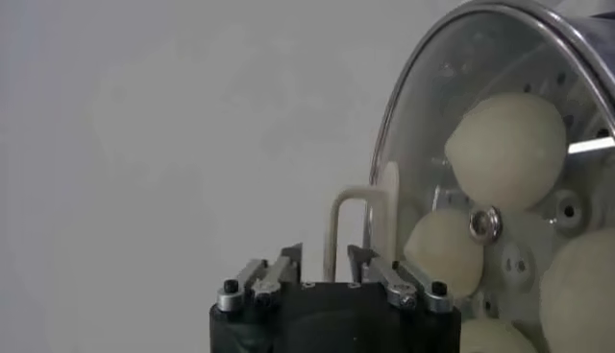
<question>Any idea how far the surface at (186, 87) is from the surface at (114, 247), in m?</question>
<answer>Best guess: 0.283 m.</answer>
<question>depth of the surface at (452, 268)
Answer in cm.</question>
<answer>It's roughly 26.5 cm from the lens.</answer>
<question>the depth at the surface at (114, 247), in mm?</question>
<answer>About 505 mm.</answer>
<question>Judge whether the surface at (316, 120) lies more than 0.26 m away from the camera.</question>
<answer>yes</answer>
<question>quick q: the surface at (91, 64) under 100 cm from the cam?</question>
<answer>yes</answer>
